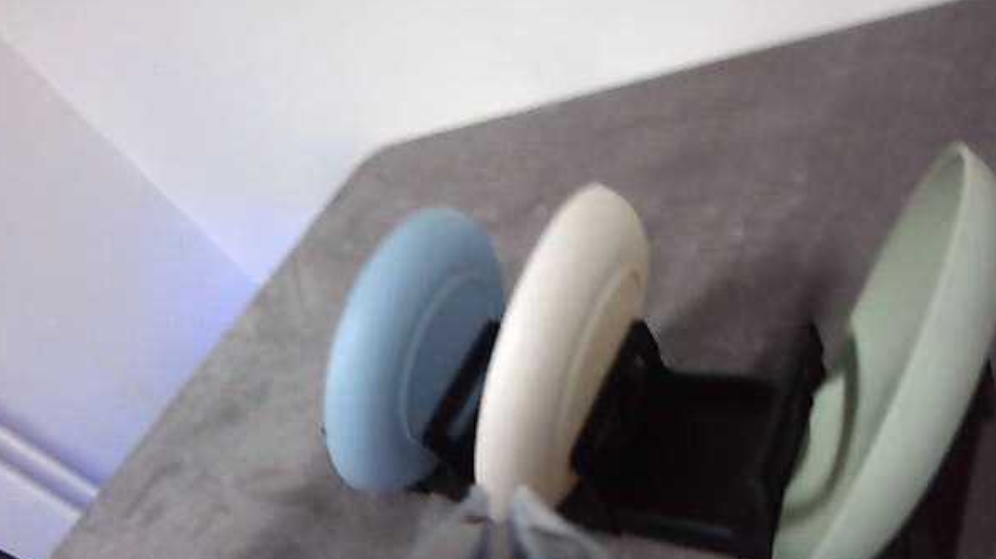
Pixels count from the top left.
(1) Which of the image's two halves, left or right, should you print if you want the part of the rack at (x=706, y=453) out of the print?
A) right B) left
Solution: B)
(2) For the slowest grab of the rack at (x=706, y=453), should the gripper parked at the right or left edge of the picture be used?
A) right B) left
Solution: B)
